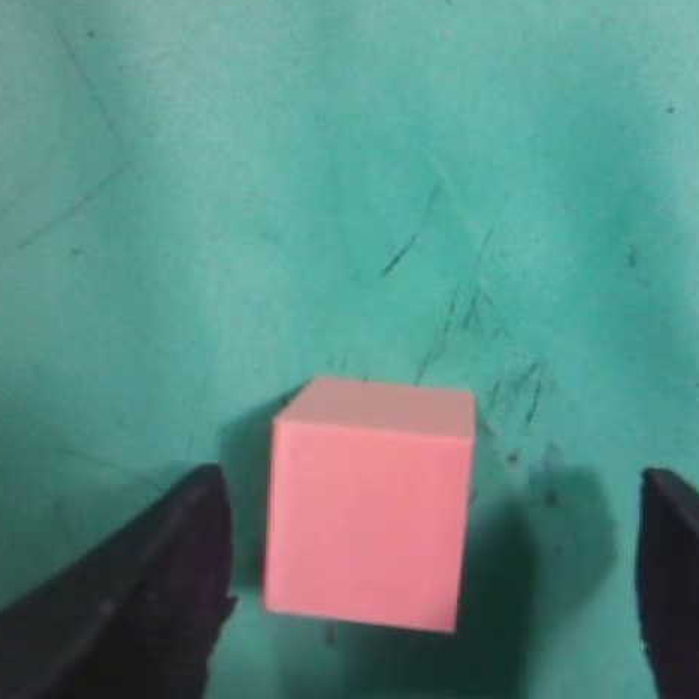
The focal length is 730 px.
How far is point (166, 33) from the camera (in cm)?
13.9
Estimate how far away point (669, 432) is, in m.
0.144
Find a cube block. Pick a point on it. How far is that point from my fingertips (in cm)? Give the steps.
Where the fingertips would meet: at (429, 467), depth ≈ 12.1 cm
Cube block: at (372, 504), depth ≈ 11.5 cm
Ahead = object depth − fingertip depth = 11.5 − 12.1 = -0.6 cm
Right of the fingertips ≈ -0.9 cm
Down from the fingertips ≈ 0.5 cm
Straight-line distance = √(ahead² + right² + down²) = √((-0.6)² + (-0.9)² + 0.5²) = 1.2 cm
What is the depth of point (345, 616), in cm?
11.7
